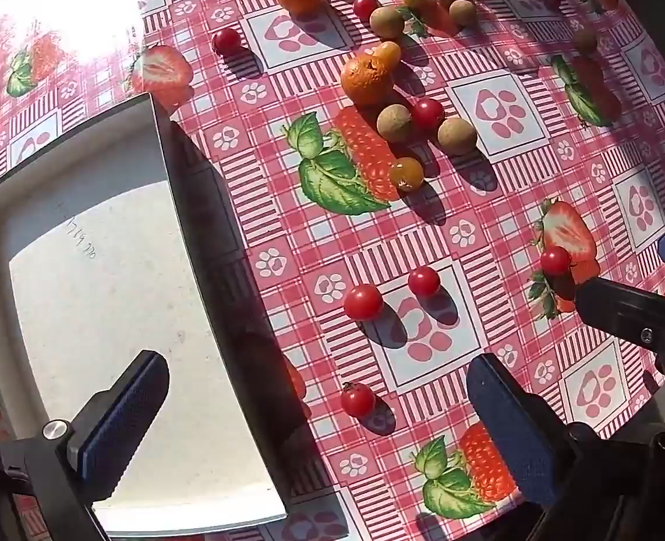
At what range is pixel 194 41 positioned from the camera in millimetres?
235

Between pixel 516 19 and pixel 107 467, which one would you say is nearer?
pixel 107 467

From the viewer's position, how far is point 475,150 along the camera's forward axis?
0.780 ft

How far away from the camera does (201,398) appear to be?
0.218 metres

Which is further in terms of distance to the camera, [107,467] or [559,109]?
[559,109]

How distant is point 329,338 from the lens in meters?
0.227

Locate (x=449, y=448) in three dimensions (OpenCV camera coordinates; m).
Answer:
(0.084, 0.127, 0.226)

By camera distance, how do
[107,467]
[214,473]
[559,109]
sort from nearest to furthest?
[107,467]
[214,473]
[559,109]

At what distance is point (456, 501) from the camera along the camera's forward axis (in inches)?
8.69

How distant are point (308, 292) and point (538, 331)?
17.2 cm

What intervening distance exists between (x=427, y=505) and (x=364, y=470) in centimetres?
6.2

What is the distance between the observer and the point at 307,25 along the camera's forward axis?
0.786 ft

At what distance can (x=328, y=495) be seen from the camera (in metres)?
0.220

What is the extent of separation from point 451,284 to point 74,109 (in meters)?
0.335

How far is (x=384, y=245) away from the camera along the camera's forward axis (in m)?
0.232

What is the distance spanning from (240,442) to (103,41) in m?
0.360

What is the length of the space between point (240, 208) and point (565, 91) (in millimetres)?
299

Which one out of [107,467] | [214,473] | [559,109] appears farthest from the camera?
[559,109]

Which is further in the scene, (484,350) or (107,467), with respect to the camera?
(484,350)

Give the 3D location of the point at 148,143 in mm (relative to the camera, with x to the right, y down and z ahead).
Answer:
(-133, -90, 223)

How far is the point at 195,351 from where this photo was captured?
21.9 cm

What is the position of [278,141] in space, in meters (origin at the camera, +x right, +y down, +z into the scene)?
(-0.037, -0.088, 0.232)

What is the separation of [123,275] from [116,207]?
4.9 centimetres
